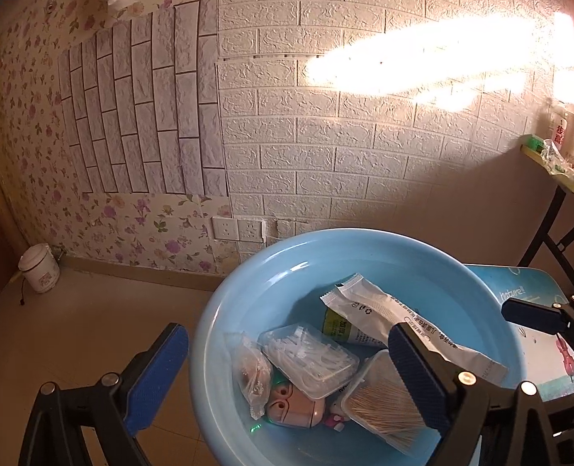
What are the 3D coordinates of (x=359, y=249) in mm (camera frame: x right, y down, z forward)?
(74, 16, 253)

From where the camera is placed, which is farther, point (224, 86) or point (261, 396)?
point (224, 86)

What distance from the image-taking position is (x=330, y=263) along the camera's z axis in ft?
0.83

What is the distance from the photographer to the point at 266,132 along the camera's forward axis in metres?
0.63

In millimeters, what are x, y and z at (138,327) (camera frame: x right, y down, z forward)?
(-610, 374, 859)

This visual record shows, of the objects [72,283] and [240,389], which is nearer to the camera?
[240,389]

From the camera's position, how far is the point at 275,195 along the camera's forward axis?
73.7 cm

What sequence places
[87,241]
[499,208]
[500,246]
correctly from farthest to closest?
[87,241], [500,246], [499,208]

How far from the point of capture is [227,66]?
1.735 feet

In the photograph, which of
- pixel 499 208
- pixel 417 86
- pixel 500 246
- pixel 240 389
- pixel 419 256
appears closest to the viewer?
pixel 240 389

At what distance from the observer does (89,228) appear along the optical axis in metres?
0.91

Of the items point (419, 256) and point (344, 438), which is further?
point (419, 256)

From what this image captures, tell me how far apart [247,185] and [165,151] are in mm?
279

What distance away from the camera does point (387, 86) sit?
0.52 m

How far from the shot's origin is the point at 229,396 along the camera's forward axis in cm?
13.4

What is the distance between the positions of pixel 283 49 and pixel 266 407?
0.67 metres

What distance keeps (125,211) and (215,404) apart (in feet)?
3.08

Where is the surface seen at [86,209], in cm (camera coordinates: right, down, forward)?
(-86.8, -12.0, 85.0)

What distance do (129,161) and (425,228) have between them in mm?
990

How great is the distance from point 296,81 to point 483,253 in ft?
2.82

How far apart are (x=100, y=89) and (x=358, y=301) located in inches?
35.81

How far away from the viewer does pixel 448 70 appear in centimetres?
45.1

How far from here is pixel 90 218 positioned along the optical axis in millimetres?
875
